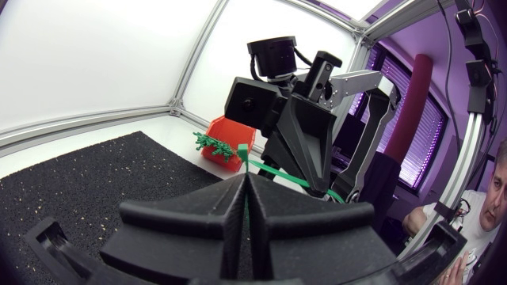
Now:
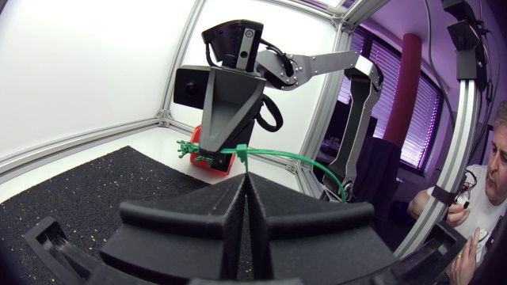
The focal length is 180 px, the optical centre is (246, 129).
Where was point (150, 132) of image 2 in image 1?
[160, 120]
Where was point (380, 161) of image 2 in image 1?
[380, 175]
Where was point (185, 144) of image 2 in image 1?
[202, 137]
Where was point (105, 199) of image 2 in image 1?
[117, 185]
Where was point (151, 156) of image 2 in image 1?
[163, 144]
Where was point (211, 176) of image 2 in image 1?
[222, 171]
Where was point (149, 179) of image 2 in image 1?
[162, 168]
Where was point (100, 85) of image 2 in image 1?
[118, 65]
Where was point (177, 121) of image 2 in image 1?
[188, 111]
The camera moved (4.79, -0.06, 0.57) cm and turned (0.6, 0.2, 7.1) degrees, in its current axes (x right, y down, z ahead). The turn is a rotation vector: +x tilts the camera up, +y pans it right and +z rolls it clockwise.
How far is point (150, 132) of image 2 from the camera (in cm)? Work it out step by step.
Same point in image 1: (160, 120)
Lens distortion: too large to triangulate
Depth ≈ 69.3 cm
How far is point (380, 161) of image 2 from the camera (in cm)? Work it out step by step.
Same point in image 1: (380, 175)
Lens distortion: too large to triangulate
Depth ≈ 85.6 cm
